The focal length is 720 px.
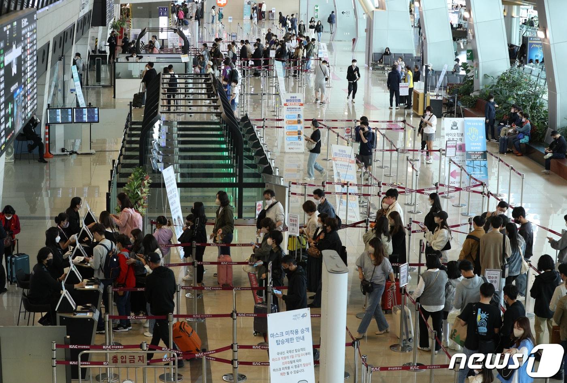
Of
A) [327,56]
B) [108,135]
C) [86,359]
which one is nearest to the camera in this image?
[86,359]

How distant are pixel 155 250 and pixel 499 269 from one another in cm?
436

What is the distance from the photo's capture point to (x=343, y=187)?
13.8m

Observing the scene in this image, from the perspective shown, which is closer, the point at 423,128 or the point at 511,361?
the point at 511,361

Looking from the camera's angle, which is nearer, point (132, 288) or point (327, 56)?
point (132, 288)

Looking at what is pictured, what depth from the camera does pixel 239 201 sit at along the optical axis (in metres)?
13.8

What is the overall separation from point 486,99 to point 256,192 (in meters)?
12.8

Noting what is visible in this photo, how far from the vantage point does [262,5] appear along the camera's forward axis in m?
62.8

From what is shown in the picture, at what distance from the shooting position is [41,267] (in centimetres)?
851

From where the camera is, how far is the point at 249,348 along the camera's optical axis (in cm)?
729

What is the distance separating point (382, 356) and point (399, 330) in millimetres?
461

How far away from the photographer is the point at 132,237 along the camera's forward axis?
35.5ft

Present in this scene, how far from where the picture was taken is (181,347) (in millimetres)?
8281

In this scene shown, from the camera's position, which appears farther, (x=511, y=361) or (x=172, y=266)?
(x=172, y=266)

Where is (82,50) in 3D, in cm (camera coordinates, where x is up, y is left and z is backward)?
(594, 849, -3033)

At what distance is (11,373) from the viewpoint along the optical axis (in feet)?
24.4

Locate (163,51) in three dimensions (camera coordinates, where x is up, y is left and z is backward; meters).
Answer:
(6.47, 5.53, -33.19)

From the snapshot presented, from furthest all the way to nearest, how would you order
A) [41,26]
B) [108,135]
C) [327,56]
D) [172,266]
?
[327,56] → [108,135] → [41,26] → [172,266]

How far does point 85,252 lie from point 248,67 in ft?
73.8

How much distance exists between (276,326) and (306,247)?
483 centimetres

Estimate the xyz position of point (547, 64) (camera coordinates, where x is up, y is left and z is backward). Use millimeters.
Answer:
(3346, -6975, -18984)

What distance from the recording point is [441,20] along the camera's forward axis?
100ft

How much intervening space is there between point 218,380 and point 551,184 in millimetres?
11570
